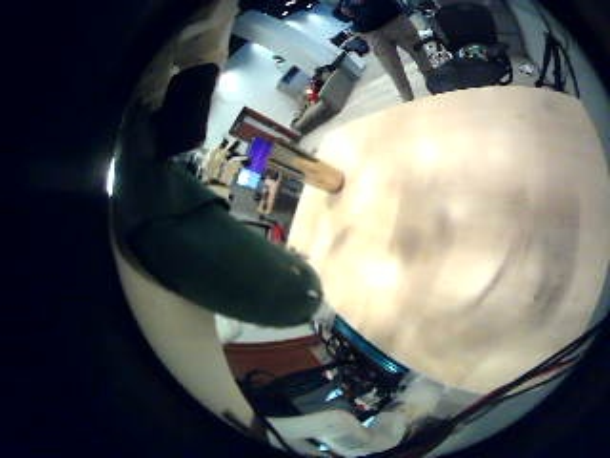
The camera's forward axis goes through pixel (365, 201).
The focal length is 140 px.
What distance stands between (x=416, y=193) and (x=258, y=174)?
2217 millimetres

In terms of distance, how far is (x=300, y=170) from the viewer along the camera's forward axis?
0.423 meters

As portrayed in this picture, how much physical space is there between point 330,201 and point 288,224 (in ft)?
7.206

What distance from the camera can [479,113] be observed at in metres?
0.269

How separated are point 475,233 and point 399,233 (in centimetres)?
16.9

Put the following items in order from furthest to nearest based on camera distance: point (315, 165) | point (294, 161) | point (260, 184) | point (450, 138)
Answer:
point (260, 184) > point (315, 165) > point (294, 161) > point (450, 138)

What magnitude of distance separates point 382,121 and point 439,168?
0.328 meters

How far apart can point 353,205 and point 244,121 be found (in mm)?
4352

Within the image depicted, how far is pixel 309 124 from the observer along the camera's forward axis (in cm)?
342.1

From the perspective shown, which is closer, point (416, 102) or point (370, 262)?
point (370, 262)

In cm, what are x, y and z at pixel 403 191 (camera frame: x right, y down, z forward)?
(9.6, -2.5, 36.3)

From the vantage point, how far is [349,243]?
0.431 metres

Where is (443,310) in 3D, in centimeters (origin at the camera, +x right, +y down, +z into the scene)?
(15.1, 21.3, 21.5)

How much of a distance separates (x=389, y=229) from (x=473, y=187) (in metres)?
0.217

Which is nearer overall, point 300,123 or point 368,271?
point 368,271

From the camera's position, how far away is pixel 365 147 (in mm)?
526

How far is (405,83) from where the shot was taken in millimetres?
947

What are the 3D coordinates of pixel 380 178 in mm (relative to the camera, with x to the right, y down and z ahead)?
(43, -70, 429)

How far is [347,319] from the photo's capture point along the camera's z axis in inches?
13.50

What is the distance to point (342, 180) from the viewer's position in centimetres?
53.3

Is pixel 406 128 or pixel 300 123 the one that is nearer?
pixel 406 128

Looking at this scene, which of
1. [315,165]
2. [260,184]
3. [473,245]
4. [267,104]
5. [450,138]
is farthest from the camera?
[267,104]

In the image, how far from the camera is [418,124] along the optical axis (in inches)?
15.45
